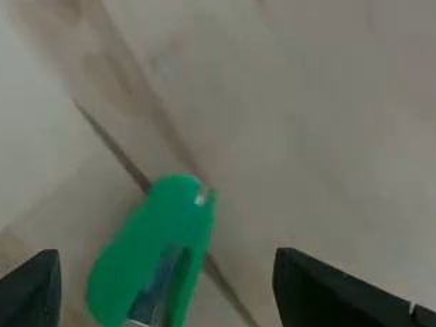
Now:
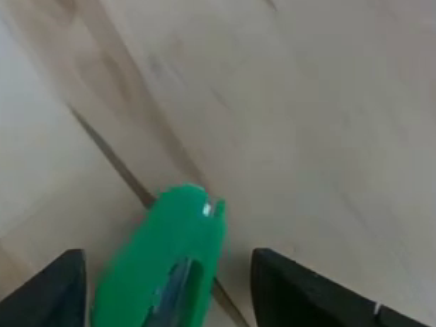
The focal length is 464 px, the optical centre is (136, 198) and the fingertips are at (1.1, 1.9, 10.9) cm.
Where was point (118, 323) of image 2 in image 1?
[110, 301]
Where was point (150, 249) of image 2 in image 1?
[146, 230]
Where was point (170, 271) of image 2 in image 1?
[161, 255]
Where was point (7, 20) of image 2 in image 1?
[17, 22]
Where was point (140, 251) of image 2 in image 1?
[137, 231]
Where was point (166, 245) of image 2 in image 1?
[159, 231]
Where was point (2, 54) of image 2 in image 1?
[12, 54]
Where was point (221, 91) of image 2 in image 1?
[215, 87]
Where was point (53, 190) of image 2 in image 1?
[58, 179]
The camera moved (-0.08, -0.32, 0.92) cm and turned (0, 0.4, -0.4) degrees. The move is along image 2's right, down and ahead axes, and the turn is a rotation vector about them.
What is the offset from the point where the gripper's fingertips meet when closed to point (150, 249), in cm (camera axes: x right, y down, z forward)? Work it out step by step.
Match in image 1: (146, 230)
Lens distortion: small
With the camera's turn undone = (146, 230) rotated by (0, -0.4, 0.4) degrees = (143, 230)
Parallax in y = 230 - 249 = -19 px
Pixels from centre = 230 - 198 = 32 px
Depth = (focal length * move down - pixels from centre * move ahead) / parallax = (464 * (-0.32) - 32 * 0.92) / (-19) = (-148.48 - 29.44) / (-19) = -177.92 / (-19) = 9.4 cm
Right of the camera = (x - centre x) * depth / focal length = (150 - 136) * 9.4 / 464 = 0.3 cm
Down from the camera = (y - centre y) * depth / focal length = (249 - 198) * 9.4 / 464 = 1.0 cm
From the fingertips = (right, down, depth) - fingertips = (0.3, 1.0, 9.4) - (1.1, 1.9, 10.9) = (-0.8, -0.9, -1.5) cm
If I closed now, would that point be between the fingertips? maybe
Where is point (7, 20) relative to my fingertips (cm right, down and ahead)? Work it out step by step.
Match in image 1: (17, 22)
Lens distortion: small
With the camera's turn undone = (17, 22) rotated by (0, -0.4, 0.4) degrees = (15, 21)
Parallax in x = 15 - 7 = 8 px, too small to triangulate
Depth ~ 11.3 cm
Right of the camera = (x - centre x) * depth / focal length = (7 - 136) * 11.3 / 464 = -3.1 cm
Down from the camera = (y - centre y) * depth / focal length = (20 - 198) * 11.3 / 464 = -4.3 cm
From the fingertips = (right, down, depth) - fingertips = (-3.1, -4.3, 11.3) - (1.1, 1.9, 10.9) = (-4.2, -6.2, 0.4) cm
If I closed now, would that point be between the fingertips? no
